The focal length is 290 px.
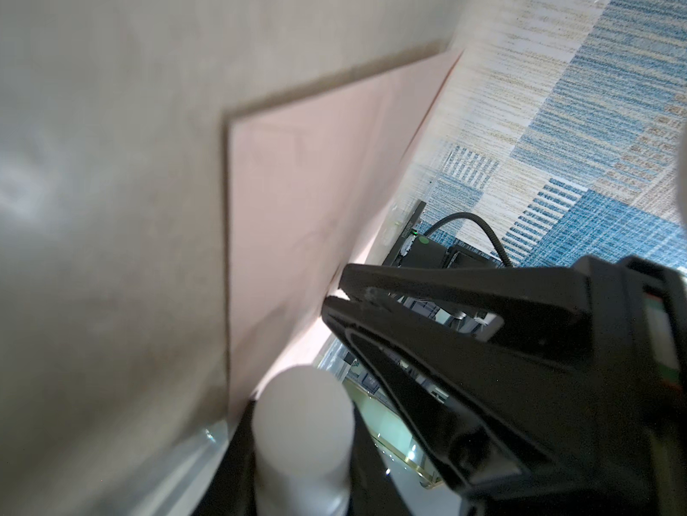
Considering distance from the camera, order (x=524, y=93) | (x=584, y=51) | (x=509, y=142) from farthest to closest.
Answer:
(x=509, y=142) → (x=524, y=93) → (x=584, y=51)

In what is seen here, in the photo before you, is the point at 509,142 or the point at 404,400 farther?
the point at 509,142

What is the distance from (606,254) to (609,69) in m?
0.32

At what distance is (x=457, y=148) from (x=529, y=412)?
26.50 inches

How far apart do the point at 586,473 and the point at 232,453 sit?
0.09 metres

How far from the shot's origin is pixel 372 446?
0.08 m

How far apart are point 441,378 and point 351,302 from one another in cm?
4.6

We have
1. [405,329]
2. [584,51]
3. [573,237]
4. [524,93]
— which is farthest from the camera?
[573,237]

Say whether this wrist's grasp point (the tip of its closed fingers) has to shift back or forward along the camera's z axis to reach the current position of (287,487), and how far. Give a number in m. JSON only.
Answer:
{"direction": "back", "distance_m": 0.032}

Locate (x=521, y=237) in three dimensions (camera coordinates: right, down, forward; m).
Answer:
(0.390, -0.044, 0.712)

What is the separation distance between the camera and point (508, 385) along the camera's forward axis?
8.7cm

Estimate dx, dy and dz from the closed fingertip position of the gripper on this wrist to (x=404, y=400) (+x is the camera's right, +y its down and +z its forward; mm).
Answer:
(39, 8, 35)

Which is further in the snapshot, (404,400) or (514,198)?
(514,198)

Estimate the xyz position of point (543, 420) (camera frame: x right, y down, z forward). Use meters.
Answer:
(0.050, 0.038, 0.083)

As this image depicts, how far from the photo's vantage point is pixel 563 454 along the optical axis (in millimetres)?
82

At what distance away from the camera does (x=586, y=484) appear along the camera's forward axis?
3.18 inches

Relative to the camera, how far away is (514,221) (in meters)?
0.70

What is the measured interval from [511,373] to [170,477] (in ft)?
0.30

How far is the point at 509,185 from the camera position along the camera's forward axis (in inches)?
26.20

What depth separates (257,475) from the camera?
6.9 centimetres

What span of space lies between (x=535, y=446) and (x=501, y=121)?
660mm

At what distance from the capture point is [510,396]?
0.279 ft

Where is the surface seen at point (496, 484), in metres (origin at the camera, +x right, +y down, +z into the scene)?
(0.048, 0.067, 0.103)

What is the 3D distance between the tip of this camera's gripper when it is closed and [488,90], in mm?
673

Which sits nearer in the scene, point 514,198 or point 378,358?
point 378,358

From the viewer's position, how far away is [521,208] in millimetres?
680
